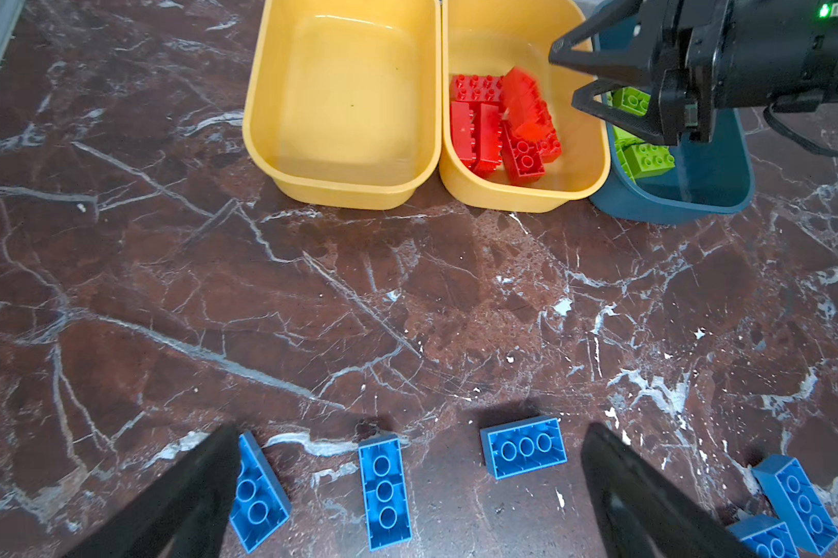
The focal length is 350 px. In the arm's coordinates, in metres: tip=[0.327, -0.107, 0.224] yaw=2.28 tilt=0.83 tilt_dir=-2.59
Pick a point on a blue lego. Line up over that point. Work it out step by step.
Blue lego: pixel (379, 454)
Spot straight below the gripper: (364, 405)
Error right in the image: about 0.012 m
Error up in the image: about -0.032 m
Image right, in the arm's axes = (cos(yaw), sin(yaw)) = (cos(2.28), sin(2.28)) = (-0.651, 0.759)
Image up, in the arm's axes = (-sin(yaw), cos(yaw)) = (-0.759, -0.651)
Move = error right * image right + error up * image up = 0.012 * (-0.651, 0.759) + (-0.032) * (-0.759, -0.651) = (0.016, 0.030) m
New position = tip + move = (0.327, -0.107) + (0.016, 0.030) = (0.343, -0.077) m
Distance to move = sqrt(0.016^2 + 0.030^2) = 0.034 m
Already lined up (within 0.02 m)? 0.034 >= 0.02, so no
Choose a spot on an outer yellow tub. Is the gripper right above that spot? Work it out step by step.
Outer yellow tub: pixel (345, 99)
Spot straight below the gripper: (364, 405)
Error right in the image: about -0.033 m
Error up in the image: about 0.284 m
Image right, in the arm's axes = (cos(yaw), sin(yaw)) = (cos(2.28), sin(2.28)) = (-0.651, 0.759)
Image up, in the arm's axes = (-sin(yaw), cos(yaw)) = (-0.759, -0.651)
Move = error right * image right + error up * image up = -0.033 * (-0.651, 0.759) + 0.284 * (-0.759, -0.651) = (-0.194, -0.210) m
New position = tip + move = (0.327, -0.107) + (-0.194, -0.210) = (0.133, -0.317) m
Distance to move = sqrt((-0.194)^2 + (-0.210)^2) = 0.286 m
Lined up (within 0.02 m)? 0.286 >= 0.02, so no
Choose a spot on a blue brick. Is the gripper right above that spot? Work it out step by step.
Blue brick: pixel (523, 445)
Spot straight below the gripper: (364, 405)
Error right in the image: about 0.134 m
Error up in the image: about -0.031 m
Image right, in the arm's axes = (cos(yaw), sin(yaw)) = (cos(2.28), sin(2.28)) = (-0.651, 0.759)
Image up, in the arm's axes = (-sin(yaw), cos(yaw)) = (-0.759, -0.651)
Move = error right * image right + error up * image up = 0.134 * (-0.651, 0.759) + (-0.031) * (-0.759, -0.651) = (-0.064, 0.122) m
New position = tip + move = (0.327, -0.107) + (-0.064, 0.122) = (0.263, 0.015) m
Distance to move = sqrt((-0.064)^2 + 0.122^2) = 0.138 m
Lined up (within 0.02 m)? 0.138 >= 0.02, so no
